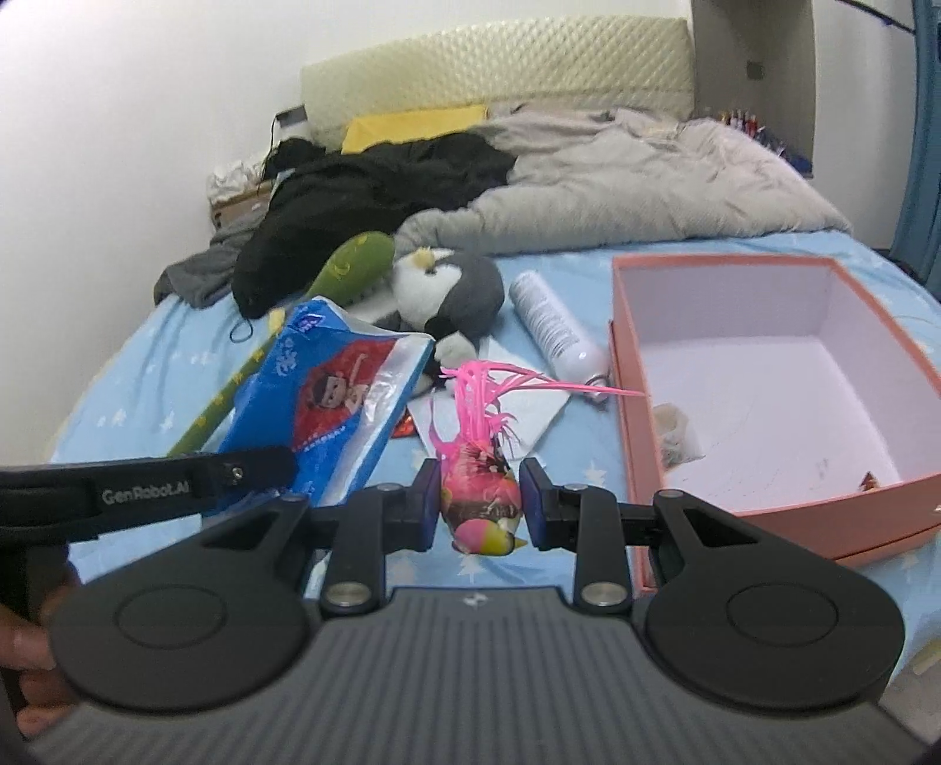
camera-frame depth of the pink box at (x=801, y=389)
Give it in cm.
40
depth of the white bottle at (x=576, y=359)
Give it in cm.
45
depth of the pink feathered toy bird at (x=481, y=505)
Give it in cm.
13
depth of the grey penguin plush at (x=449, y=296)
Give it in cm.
51
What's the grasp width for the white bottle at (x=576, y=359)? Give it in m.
0.05
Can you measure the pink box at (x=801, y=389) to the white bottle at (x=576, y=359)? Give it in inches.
11
